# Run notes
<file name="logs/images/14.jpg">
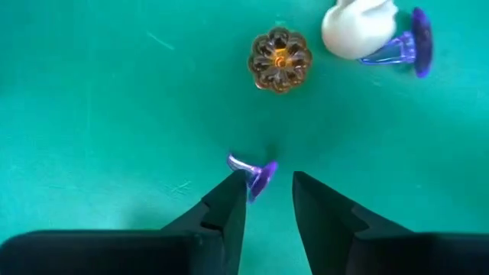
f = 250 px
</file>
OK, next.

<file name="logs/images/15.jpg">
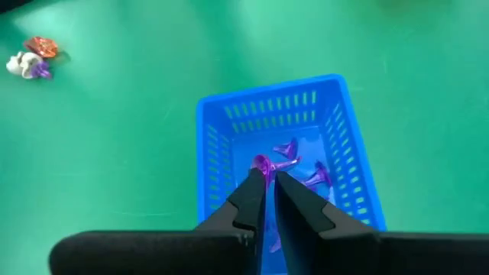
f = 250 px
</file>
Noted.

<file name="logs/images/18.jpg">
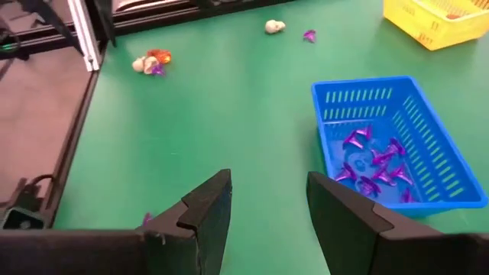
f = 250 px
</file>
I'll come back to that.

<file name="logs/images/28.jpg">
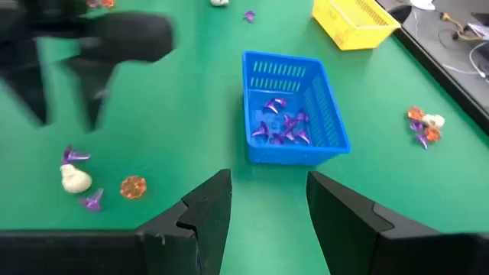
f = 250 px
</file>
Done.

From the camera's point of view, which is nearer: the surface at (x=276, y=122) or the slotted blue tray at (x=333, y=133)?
the slotted blue tray at (x=333, y=133)
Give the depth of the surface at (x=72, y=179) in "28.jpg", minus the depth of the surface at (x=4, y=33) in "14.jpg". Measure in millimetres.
135 mm
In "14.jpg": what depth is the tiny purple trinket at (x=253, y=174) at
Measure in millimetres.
~107 mm
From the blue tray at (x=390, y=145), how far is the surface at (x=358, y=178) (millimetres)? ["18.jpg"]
~59 mm
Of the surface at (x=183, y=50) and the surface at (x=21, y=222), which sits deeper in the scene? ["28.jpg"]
the surface at (x=183, y=50)
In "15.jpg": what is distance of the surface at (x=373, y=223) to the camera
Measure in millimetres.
~147 mm
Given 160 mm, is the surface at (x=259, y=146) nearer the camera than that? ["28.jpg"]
nope
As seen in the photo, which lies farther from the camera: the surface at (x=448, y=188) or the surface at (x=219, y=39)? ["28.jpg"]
the surface at (x=219, y=39)
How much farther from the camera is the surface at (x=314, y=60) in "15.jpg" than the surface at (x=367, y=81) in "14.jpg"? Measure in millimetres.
163 mm
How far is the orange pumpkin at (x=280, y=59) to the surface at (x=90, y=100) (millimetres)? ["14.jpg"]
~79 mm
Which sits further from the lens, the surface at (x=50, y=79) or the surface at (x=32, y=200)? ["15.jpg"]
the surface at (x=50, y=79)
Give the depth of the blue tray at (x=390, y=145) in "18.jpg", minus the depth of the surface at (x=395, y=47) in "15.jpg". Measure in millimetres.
37 mm
